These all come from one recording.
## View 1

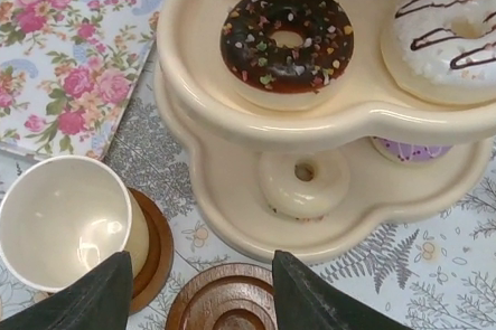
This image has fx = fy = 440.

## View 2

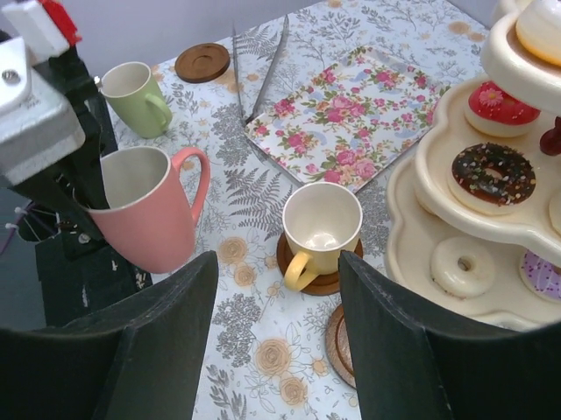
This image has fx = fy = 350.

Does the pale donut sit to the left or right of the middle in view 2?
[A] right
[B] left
[A]
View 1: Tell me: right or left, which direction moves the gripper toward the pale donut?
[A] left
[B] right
[B]
